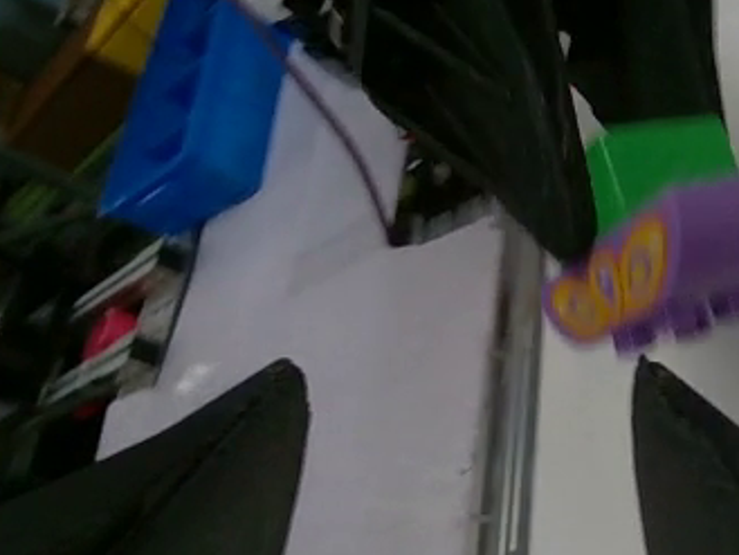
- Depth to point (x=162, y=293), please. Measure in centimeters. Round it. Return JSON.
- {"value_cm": 99}
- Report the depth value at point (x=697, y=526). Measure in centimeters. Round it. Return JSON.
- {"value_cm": 9}
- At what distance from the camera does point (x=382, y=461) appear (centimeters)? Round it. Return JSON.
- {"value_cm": 55}
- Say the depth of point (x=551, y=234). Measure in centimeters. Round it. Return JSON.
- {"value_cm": 19}
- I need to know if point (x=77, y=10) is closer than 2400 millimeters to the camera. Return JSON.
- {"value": false}
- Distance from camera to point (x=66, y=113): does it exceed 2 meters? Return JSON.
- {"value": true}
